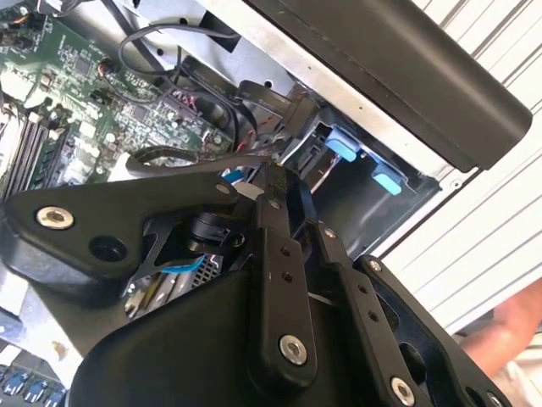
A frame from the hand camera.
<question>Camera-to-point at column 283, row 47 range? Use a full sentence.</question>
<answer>The camera sees the point at column 283, row 47 at a depth of 0.135 m.</answer>
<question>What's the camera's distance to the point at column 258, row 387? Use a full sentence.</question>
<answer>The picture puts the point at column 258, row 387 at a depth of 0.061 m.</answer>
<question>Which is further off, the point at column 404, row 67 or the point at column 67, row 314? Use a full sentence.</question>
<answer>As for the point at column 404, row 67 and the point at column 67, row 314, the farther away is the point at column 404, row 67.</answer>
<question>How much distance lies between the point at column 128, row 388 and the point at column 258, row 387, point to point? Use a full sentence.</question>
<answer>The point at column 258, row 387 lies at a distance from the point at column 128, row 388 of about 0.023 m.</answer>
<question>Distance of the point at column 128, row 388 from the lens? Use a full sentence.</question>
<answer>From where the picture was taken, the point at column 128, row 388 is about 0.052 m away.</answer>
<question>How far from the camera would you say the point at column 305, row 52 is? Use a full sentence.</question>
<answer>The point at column 305, row 52 sits 0.136 m from the camera.</answer>
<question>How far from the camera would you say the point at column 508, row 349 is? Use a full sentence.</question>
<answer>The estimated depth of the point at column 508, row 349 from the camera is 0.550 m.</answer>
